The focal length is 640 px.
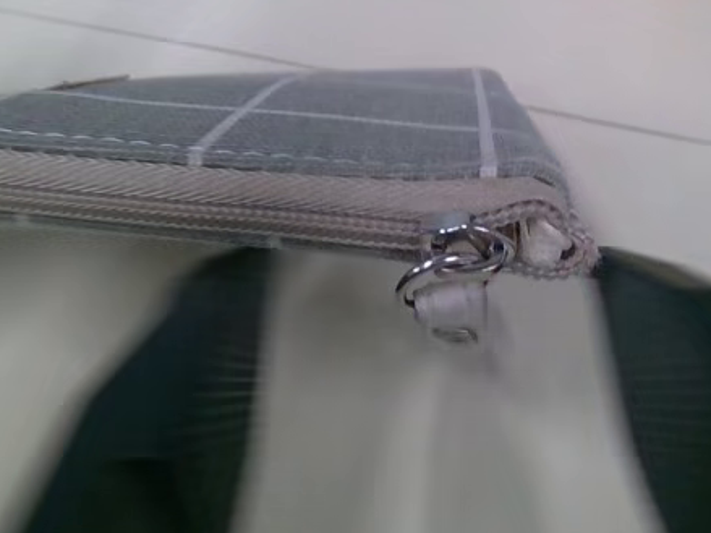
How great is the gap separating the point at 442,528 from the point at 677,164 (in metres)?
0.152

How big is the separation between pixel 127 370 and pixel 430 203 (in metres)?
0.042

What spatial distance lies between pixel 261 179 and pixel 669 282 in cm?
5.4

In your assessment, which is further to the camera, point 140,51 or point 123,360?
point 140,51

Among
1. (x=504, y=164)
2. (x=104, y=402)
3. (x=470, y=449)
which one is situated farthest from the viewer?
(x=470, y=449)

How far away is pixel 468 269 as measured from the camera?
8.6cm

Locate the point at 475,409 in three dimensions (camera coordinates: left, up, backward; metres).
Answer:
(-0.030, -0.035, -0.160)

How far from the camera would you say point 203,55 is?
0.283 metres

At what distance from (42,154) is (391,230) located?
0.048 metres

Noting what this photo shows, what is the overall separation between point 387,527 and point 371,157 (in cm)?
8.8

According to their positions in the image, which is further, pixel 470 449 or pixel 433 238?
pixel 470 449

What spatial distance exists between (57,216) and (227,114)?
0.153 feet

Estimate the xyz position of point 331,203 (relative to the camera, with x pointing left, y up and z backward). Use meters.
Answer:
(0.003, 0.008, -0.083)

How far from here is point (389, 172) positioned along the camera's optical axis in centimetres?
8.8

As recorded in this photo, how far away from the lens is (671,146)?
0.739 ft

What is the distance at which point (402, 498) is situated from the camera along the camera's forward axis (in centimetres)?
14.8

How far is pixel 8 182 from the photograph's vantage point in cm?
8.5

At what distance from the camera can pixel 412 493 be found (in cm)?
14.9

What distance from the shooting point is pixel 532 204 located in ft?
0.288

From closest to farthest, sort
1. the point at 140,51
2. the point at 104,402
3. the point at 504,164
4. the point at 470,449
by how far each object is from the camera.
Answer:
1. the point at 104,402
2. the point at 504,164
3. the point at 470,449
4. the point at 140,51

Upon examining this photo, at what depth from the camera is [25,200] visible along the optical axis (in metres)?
0.085

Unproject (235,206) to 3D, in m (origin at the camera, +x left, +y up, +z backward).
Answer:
(0.016, 0.008, -0.084)

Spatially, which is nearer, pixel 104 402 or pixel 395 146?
pixel 104 402
